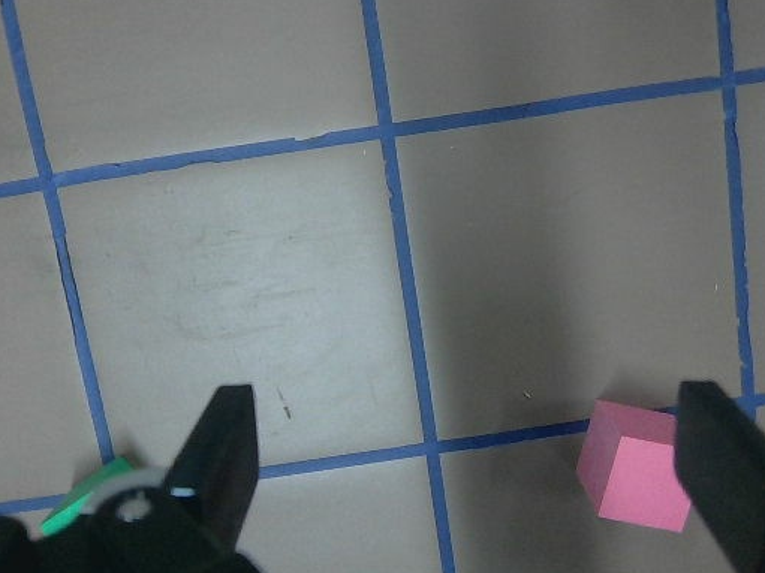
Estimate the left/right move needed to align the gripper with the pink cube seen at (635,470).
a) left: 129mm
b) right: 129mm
b) right: 129mm

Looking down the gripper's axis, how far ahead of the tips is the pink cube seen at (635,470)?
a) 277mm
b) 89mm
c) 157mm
a) 277mm

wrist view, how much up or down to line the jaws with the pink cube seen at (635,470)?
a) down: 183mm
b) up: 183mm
a) down: 183mm

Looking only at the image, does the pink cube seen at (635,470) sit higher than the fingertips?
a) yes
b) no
b) no

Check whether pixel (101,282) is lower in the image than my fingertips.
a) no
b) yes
a) no

